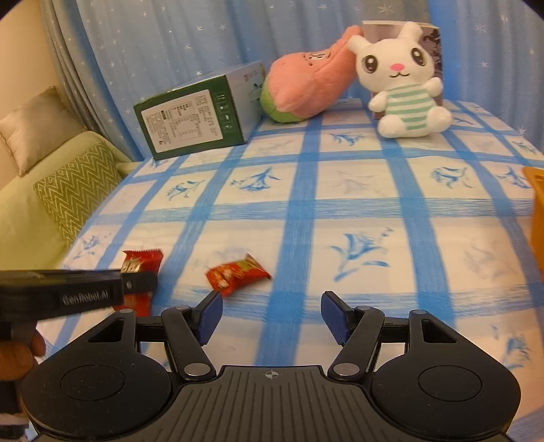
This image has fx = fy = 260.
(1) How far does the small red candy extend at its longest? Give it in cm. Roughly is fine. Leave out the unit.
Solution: 4
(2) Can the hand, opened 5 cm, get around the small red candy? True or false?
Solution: True.
